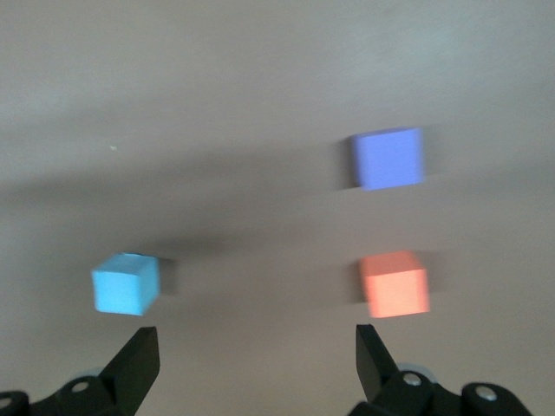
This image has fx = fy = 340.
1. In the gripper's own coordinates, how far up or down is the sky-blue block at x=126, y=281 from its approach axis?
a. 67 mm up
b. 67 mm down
b. 67 mm down
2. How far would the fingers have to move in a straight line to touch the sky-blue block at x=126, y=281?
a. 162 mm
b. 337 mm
b. 337 mm
